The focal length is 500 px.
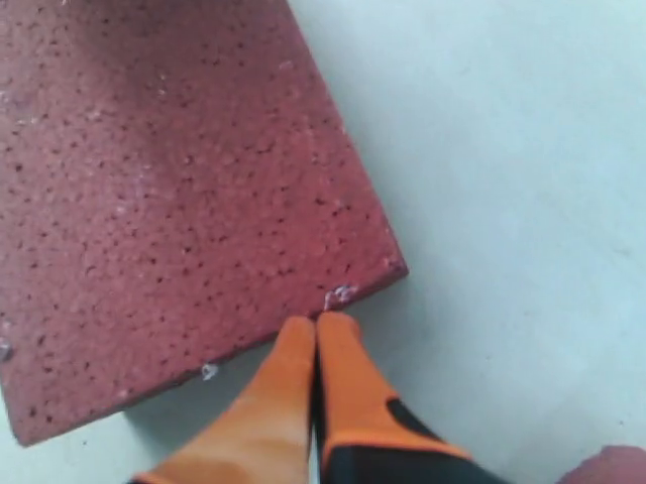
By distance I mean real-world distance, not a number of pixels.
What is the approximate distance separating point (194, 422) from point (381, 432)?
0.121 m

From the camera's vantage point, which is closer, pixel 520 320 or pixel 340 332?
pixel 340 332

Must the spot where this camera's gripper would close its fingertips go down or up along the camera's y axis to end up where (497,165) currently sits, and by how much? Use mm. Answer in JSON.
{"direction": "up", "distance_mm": 50}

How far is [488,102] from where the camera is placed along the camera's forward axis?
0.573ft

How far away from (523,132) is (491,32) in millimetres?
38

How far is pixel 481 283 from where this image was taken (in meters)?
0.165

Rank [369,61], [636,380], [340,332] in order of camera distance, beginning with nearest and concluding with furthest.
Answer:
[340,332]
[636,380]
[369,61]

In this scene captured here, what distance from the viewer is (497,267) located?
0.165 meters

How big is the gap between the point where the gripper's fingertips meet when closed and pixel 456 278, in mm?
66

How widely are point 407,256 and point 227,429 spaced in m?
0.110

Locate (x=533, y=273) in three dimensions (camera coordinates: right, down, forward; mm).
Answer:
(69, 17, 162)

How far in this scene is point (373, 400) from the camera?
3.17 inches

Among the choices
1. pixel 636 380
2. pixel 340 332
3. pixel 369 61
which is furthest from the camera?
pixel 369 61

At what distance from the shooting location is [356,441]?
6.9cm

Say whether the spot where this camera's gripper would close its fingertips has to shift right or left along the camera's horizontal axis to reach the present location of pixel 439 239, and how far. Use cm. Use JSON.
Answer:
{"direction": "right", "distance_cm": 4.1}

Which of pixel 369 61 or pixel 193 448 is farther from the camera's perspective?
pixel 369 61

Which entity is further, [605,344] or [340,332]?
[605,344]

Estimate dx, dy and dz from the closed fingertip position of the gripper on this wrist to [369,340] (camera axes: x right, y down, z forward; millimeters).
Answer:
(17, 9, 47)

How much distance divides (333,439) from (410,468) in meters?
0.013

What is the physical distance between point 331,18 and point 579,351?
144 mm

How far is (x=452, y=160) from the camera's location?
0.570 feet

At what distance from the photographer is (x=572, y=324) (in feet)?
0.516

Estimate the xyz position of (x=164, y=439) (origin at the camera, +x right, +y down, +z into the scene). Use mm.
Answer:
(-55, 77, 175)

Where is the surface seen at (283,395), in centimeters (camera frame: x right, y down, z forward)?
(-0.6, 2.8, 8.1)

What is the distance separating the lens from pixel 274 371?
89mm

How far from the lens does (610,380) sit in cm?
15.2
